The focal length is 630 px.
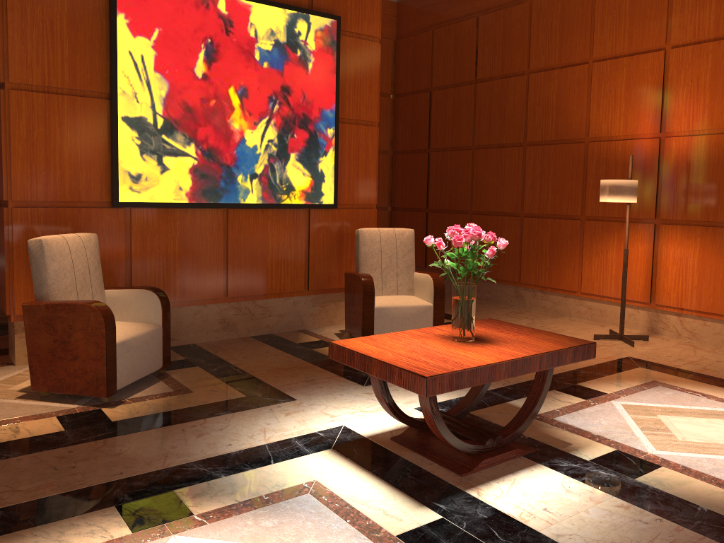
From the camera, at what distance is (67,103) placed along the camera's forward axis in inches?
176

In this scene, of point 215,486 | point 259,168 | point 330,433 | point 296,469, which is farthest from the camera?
point 259,168

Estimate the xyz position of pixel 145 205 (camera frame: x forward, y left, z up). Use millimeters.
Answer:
(4775, 1652, 313)

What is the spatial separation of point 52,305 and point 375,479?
2200 millimetres

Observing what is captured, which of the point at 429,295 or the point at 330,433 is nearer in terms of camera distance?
the point at 330,433

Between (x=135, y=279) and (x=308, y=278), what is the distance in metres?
1.59

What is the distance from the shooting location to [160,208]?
4.93 metres

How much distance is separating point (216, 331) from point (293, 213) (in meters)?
1.23

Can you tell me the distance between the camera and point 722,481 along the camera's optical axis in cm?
283

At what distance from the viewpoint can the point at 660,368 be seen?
473cm

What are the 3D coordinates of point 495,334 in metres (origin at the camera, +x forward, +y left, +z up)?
(3.33, -0.71, -0.47)

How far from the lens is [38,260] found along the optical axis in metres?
3.80

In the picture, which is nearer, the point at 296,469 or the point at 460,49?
the point at 296,469

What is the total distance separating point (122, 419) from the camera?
11.3ft

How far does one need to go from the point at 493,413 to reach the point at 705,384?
5.75 feet

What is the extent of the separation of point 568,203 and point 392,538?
505 cm

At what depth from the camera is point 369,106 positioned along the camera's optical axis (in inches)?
237

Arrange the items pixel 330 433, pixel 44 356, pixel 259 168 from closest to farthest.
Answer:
pixel 330 433 < pixel 44 356 < pixel 259 168

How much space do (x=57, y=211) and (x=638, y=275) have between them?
511 centimetres

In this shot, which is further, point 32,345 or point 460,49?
point 460,49

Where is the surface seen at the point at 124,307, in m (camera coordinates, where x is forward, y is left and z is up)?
(4.29, 1.62, -0.42)

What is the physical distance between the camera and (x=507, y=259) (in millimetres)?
7350

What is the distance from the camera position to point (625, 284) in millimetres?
5591
